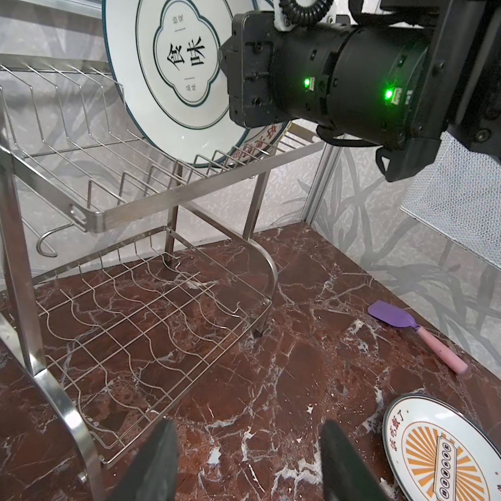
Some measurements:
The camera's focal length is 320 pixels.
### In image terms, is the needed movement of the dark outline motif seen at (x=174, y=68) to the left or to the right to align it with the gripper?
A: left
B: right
B

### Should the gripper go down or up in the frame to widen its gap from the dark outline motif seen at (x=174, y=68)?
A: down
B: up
A

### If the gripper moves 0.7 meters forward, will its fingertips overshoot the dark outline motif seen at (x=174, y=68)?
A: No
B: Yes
B

